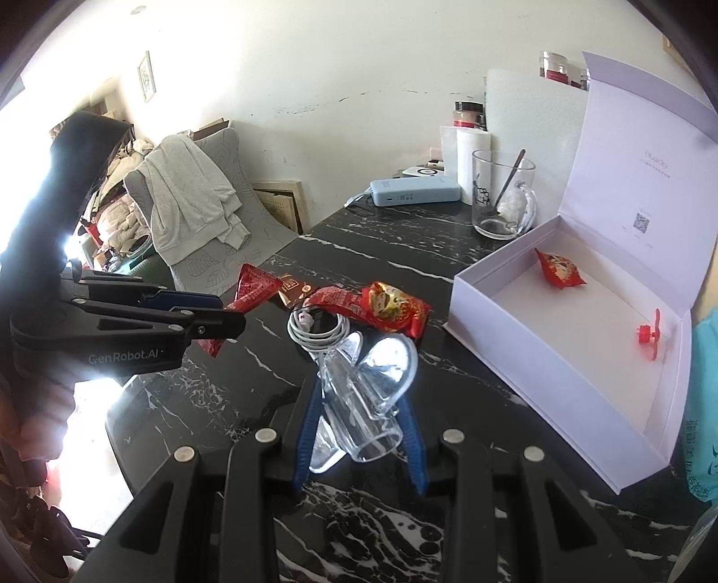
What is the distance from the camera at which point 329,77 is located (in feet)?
1.83

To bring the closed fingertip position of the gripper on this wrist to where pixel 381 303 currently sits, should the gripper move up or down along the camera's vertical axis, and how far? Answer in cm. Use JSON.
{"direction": "up", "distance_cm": 4.3}

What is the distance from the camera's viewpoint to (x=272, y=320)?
0.28 m

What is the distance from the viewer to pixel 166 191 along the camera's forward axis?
25.52 inches

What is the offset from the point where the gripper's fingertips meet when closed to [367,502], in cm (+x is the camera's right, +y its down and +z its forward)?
(0.5, 8.6, 1.7)

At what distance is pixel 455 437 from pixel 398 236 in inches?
12.74

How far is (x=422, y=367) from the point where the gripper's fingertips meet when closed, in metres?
0.10

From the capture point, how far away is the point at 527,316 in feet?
0.77

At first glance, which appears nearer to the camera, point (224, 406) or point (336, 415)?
point (336, 415)

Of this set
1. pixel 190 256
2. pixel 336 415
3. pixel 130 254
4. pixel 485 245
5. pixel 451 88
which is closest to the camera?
pixel 336 415

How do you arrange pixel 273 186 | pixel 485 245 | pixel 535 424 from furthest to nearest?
pixel 273 186, pixel 485 245, pixel 535 424

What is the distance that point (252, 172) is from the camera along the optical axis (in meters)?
0.99

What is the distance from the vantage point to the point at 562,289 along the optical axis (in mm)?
230

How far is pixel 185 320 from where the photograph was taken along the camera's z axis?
0.13m

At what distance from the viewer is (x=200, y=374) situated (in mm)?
234

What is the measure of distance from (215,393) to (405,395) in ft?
0.63

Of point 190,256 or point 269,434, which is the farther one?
point 190,256

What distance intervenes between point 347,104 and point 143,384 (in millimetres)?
767

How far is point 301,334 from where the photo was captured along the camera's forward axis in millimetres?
238

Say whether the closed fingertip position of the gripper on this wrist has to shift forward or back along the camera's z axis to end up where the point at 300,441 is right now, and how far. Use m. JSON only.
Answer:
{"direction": "back", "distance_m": 0.052}

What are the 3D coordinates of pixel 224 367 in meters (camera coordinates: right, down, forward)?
(-0.126, 0.054, 0.238)

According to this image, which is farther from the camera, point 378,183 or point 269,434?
point 378,183

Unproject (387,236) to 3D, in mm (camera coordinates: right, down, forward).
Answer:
(41, -102, 368)

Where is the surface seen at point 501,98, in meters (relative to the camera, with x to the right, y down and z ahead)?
(0.219, -0.323, 0.285)

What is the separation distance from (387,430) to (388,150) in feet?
2.32

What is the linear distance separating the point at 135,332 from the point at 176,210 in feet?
2.71

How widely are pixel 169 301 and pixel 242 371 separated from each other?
0.10 meters
